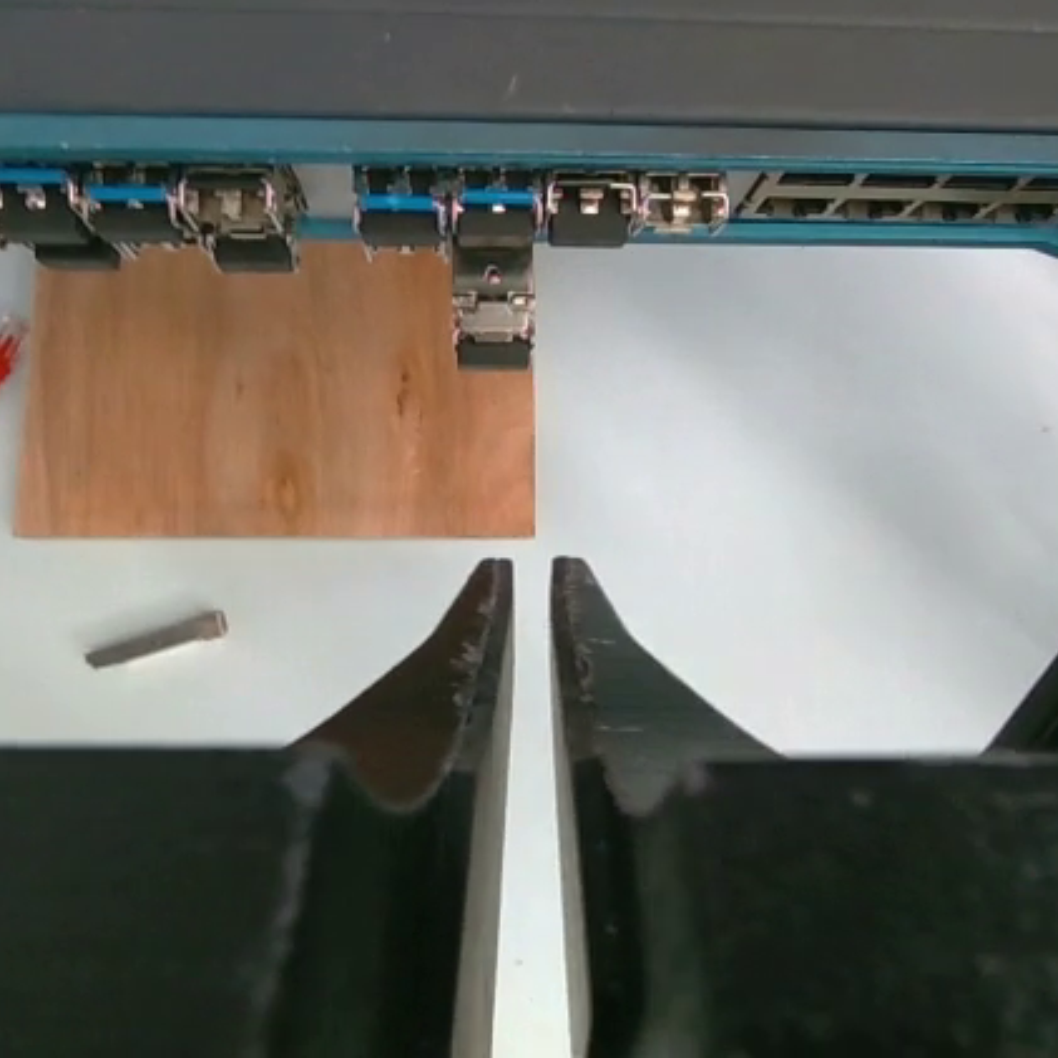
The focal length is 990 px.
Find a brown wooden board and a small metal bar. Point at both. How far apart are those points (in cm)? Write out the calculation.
Brown wooden board: pixel (282, 393), depth ≈ 43.2 cm
Small metal bar: pixel (157, 639), depth ≈ 41.9 cm
Offset in the image plane ≈ 11.8 cm
Depth offset = 43.2 - 41.9 = 1.3 cm
Total distance = sqrt(offset in the image plane^2 + depth offset^2) = sqrt(11.8^2 + 1.3^2) = 11.9 cm
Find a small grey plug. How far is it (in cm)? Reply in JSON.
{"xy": [493, 317], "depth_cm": 17.7}
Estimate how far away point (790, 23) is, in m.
0.146
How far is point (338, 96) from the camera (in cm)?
14.0
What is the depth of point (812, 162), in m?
0.146
